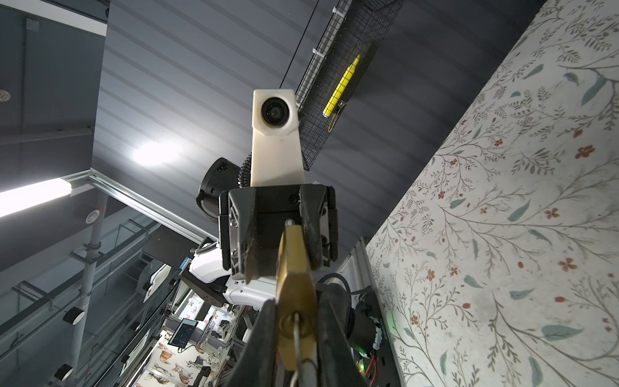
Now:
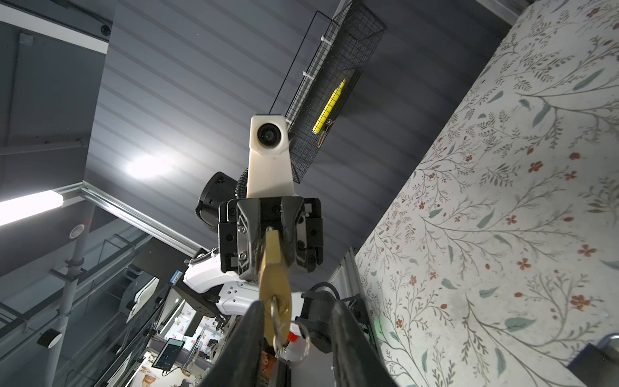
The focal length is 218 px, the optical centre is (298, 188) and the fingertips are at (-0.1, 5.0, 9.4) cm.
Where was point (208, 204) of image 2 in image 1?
[210, 193]
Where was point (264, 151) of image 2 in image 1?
[269, 131]
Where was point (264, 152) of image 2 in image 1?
[270, 132]
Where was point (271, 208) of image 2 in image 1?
[288, 198]
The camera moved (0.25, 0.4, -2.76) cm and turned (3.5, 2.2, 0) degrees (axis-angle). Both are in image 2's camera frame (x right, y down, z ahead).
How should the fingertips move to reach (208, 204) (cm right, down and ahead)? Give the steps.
In image 1: (210, 193)
Lens distortion: small
Corrected for the turn = (210, 193) rotated by (-3.5, -2.2, 0) degrees = (200, 207)
Parallax in x = 200 - 208 = -8 px, too small to triangulate
Estimated depth ~ 27.3 cm
Right of the camera ~ -11.2 cm
Down from the camera ~ 1.8 cm
Offset = (right, down, depth) - fingertips = (-11.2, 1.8, 27.3) - (-0.1, 5.0, 9.4) = (-11.1, -3.2, 17.9) cm
Between the fingers? no
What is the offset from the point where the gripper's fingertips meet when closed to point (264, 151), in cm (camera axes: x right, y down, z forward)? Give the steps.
In image 1: (269, 131)
Lens distortion: small
Corrected for the turn = (269, 131) rotated by (-3.5, -2.2, 0) degrees = (261, 145)
Parallax in y = 145 - 151 = -6 px, too small to triangulate
Estimated depth ~ 19.8 cm
Right of the camera ~ -3.1 cm
Down from the camera ~ -3.2 cm
Offset = (right, down, depth) - fingertips = (-3.1, -3.2, 19.8) - (-0.1, 5.0, 9.4) = (-3.0, -8.2, 10.4) cm
Between the fingers? no
